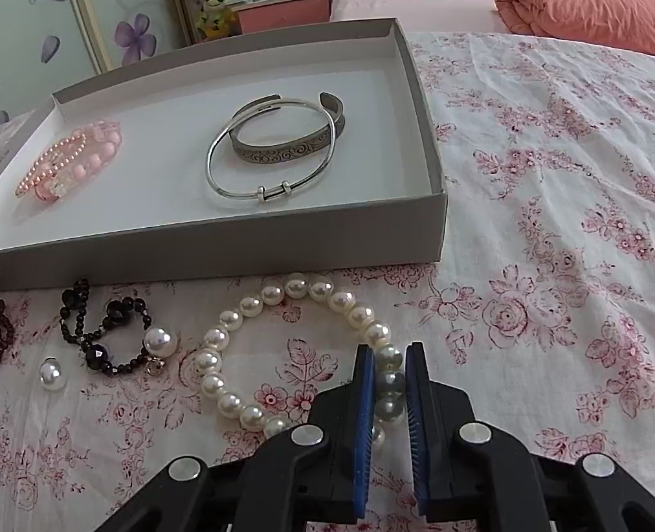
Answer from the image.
| closest to lens, the surface at column 314, row 274 or the pink quilt at column 611, row 11 | surface at column 314, row 274 |
| the surface at column 622, row 230 range from camera (cm) | 14 |
| the surface at column 434, row 140 depth (cm) | 14 |
| camera-to-surface at column 338, row 124 distance (cm) | 21 |
| the surface at column 492, row 402 observed depth (cm) | 11 |
| distance camera to the surface at column 476, row 134 (cm) | 20 |
